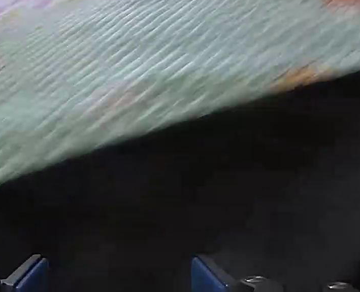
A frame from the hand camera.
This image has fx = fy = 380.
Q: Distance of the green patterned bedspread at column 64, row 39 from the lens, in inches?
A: 17.4
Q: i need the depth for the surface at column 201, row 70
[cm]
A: 34.9
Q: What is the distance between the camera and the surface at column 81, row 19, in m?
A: 0.489
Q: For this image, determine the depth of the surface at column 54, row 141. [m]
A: 0.286
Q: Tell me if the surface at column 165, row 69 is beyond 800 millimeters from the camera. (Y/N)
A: N
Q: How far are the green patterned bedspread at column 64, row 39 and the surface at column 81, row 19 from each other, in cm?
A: 6.4
